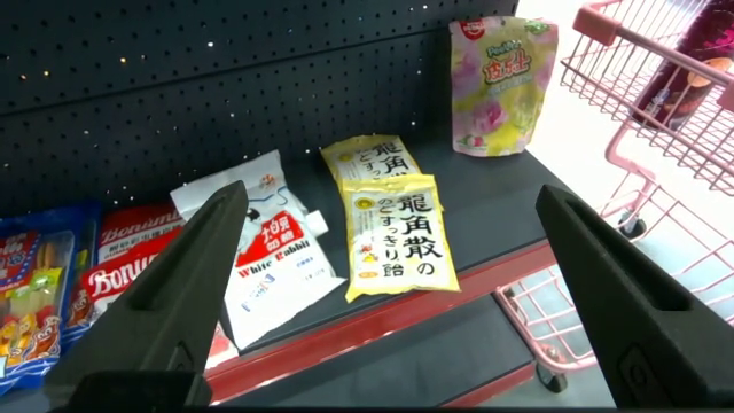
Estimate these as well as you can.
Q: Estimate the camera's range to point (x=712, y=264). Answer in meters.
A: 1.143 m
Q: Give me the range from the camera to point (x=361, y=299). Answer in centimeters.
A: 42.6 cm
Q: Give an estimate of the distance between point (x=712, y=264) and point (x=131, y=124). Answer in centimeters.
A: 152.8 cm
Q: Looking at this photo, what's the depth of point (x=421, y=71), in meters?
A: 0.580 m
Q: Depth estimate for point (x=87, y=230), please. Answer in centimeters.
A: 48.3 cm
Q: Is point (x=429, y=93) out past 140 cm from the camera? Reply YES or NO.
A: NO
